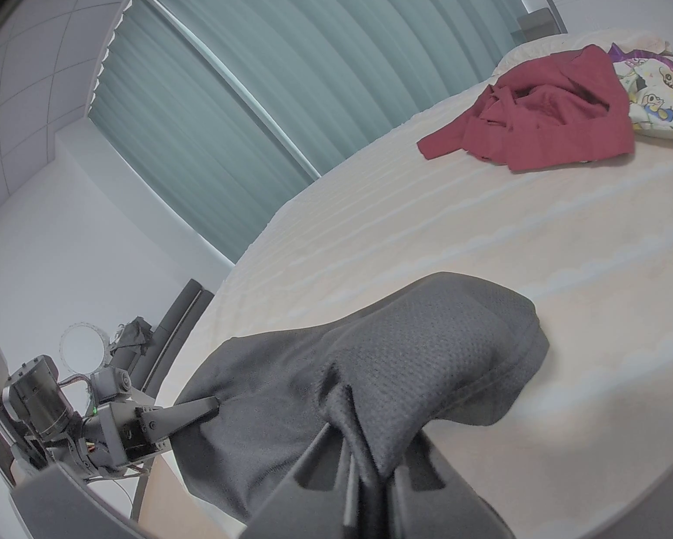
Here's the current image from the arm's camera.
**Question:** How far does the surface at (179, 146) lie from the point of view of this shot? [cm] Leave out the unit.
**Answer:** 169.1

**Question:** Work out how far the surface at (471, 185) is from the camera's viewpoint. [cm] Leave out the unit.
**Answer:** 26.2

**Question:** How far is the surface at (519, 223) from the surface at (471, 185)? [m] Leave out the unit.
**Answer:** 0.117

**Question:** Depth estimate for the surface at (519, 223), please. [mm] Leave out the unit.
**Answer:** 169

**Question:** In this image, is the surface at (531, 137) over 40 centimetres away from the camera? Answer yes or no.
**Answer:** No.

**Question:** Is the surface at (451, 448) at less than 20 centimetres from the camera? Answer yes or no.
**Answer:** Yes.

